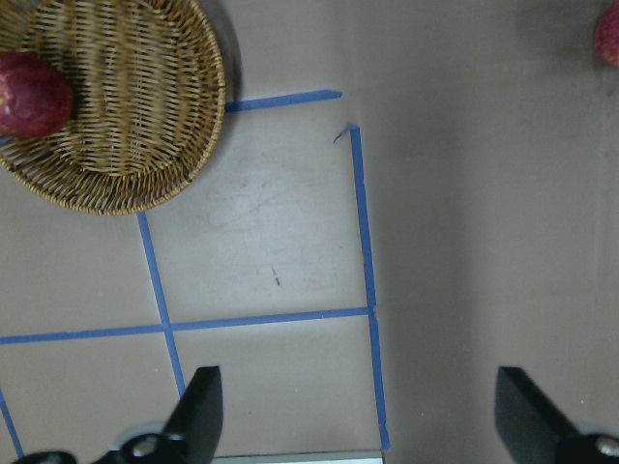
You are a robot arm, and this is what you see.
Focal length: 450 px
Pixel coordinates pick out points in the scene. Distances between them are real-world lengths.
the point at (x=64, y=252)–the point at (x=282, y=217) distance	25 centimeters
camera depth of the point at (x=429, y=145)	45 centimeters
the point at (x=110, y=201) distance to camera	46 centimeters
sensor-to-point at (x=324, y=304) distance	51 centimeters
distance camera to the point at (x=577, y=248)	48 centimeters
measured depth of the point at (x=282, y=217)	48 centimeters
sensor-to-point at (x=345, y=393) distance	55 centimeters
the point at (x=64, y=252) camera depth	51 centimeters
